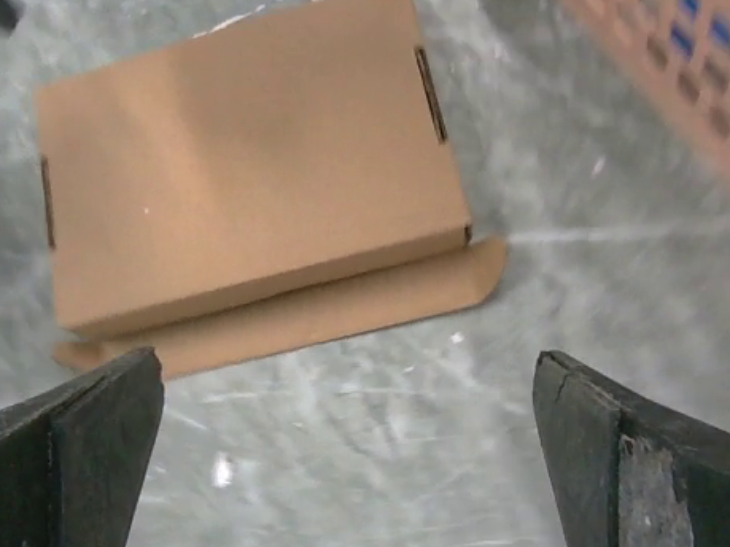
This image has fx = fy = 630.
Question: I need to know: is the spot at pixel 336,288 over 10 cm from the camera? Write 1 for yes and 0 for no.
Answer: 1

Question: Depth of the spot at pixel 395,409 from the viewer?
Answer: It's about 29.6 cm away.

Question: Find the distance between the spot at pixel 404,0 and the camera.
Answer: Approximately 29.9 cm.

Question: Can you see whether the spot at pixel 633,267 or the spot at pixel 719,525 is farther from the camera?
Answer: Looks like the spot at pixel 633,267.

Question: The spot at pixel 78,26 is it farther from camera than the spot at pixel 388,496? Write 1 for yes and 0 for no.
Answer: 1

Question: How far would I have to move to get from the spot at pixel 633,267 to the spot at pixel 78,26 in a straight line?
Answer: I'd say 33.4 cm.

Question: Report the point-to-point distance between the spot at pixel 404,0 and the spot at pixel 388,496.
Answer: 23.4 cm

